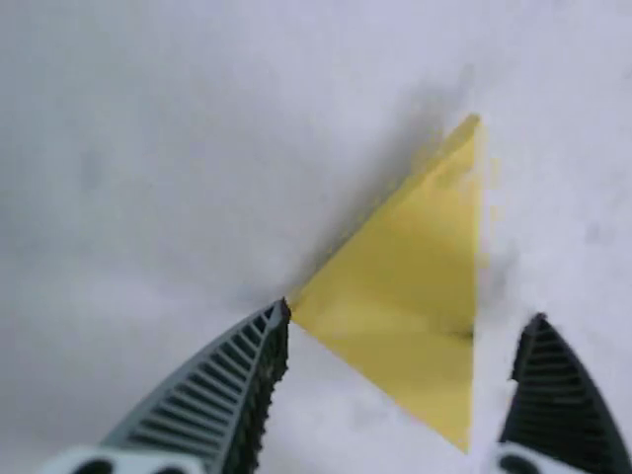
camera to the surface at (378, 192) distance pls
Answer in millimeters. 112mm.
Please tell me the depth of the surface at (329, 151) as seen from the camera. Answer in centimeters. 10.8cm.
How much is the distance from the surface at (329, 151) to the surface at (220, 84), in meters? 0.029m.
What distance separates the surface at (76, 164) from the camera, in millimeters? 110mm.
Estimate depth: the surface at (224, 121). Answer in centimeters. 10.6cm.
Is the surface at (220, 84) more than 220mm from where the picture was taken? No.
